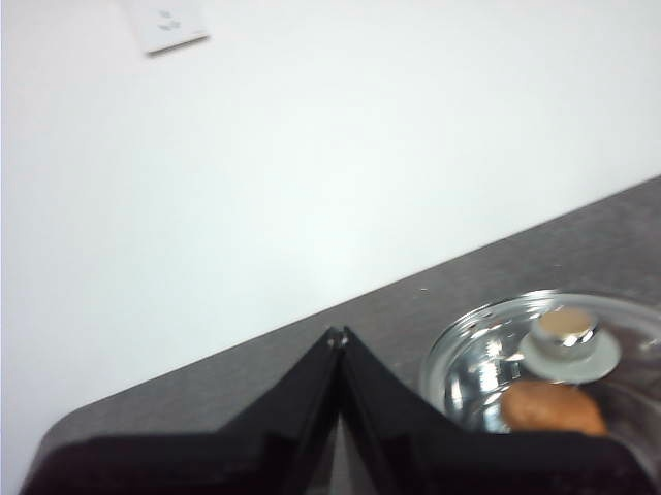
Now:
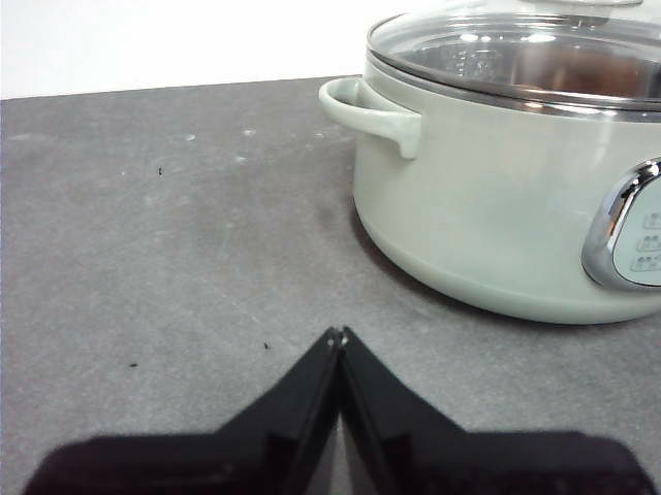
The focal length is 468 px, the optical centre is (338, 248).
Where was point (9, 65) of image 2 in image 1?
[123, 363]
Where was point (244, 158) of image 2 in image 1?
hidden
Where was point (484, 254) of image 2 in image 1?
out of view
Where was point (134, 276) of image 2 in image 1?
out of view
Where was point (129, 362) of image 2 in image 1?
out of view
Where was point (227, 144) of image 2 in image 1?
hidden
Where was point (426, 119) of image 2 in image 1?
out of view
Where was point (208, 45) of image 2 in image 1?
[270, 299]
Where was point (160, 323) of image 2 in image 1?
out of view
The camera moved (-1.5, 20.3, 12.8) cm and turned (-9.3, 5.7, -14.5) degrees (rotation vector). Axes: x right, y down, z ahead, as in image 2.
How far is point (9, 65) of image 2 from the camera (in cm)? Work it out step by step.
Same point in image 1: (123, 363)
Lens distortion: small
Corrected for the turn = (123, 363) rotated by (9.3, -5.7, 14.5) degrees = (55, 225)
Shift in y = 225 − 65 = 160 px
Pixels from centre = 225 − 248 = -23 px
Depth = (focal length × move down − pixels from centre × move ahead) ÷ shift = (468 × 20.3 − (-23) × 12.8) ÷ 160 = (9500.4 − (-294.4)) ÷ 160 = 9794.8 ÷ 160 = 61.2 cm
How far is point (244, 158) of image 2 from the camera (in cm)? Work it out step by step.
Same point in image 1: hidden, so can't triangulate
Depth ≈ 48.0 cm
